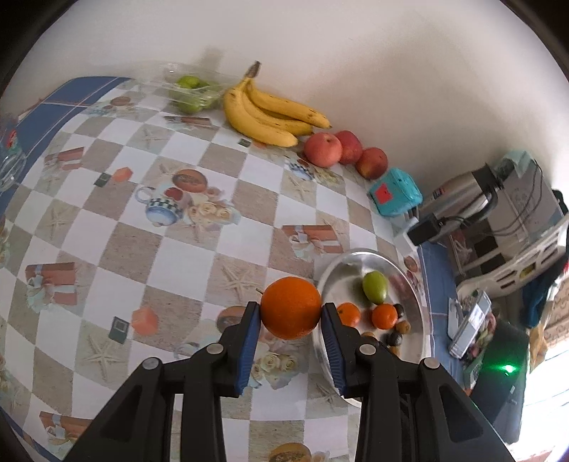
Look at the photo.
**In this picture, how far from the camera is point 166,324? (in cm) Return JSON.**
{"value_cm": 19.0}

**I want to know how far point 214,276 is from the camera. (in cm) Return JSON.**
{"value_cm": 23.6}

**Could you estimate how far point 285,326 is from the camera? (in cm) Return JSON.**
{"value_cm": 10.7}

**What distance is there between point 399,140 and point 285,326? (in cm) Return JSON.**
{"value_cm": 57.1}

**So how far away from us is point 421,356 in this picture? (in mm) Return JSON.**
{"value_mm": 280}

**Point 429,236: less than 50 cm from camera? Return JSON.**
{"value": true}

